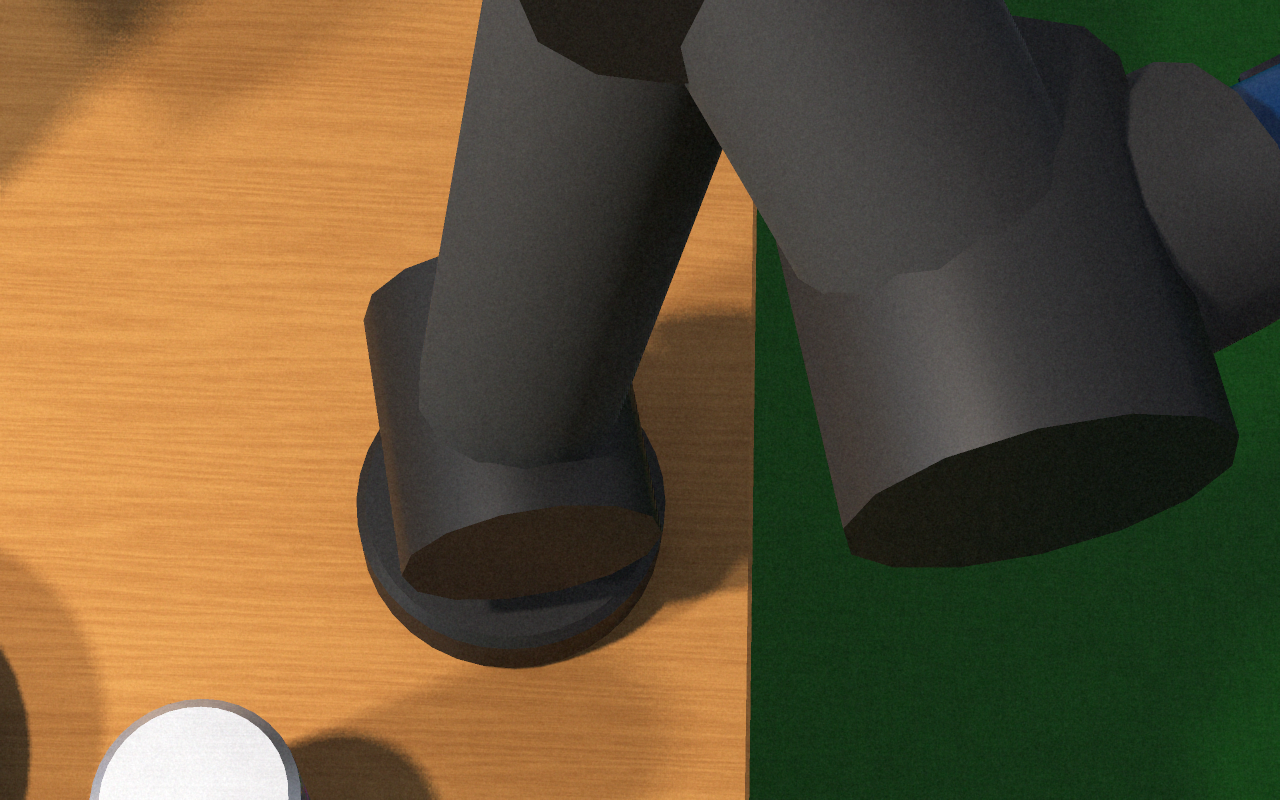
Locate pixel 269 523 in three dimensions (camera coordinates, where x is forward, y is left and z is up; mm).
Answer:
(910, 157, -52)

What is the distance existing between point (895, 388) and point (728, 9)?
0.095 metres

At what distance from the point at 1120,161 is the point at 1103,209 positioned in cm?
1.7

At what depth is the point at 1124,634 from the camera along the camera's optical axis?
1797mm

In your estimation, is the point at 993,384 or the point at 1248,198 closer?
the point at 993,384

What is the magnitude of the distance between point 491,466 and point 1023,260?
30.5 cm

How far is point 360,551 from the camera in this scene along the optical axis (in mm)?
907

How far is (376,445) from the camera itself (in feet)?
2.921

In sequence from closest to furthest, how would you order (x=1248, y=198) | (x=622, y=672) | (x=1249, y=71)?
(x=1248, y=198) → (x=1249, y=71) → (x=622, y=672)

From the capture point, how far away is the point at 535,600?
2.842 ft

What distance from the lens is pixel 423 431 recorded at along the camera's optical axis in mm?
772

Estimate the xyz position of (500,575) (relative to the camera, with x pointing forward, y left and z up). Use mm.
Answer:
(807, 53, -66)

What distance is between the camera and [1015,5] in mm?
2041

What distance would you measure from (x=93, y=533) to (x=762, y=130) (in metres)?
0.504

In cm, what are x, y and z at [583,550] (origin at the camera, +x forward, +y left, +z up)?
(79.8, 2.1, -5.6)

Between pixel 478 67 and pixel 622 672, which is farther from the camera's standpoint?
pixel 622 672

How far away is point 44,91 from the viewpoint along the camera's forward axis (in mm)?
988

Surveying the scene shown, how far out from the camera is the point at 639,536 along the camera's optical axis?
795 mm

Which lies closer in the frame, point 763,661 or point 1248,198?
point 1248,198

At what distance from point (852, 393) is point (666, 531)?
1.380 ft

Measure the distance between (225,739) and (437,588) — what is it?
0.098 meters

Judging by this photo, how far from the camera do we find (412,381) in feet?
2.563

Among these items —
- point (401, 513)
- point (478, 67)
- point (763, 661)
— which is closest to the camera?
point (478, 67)
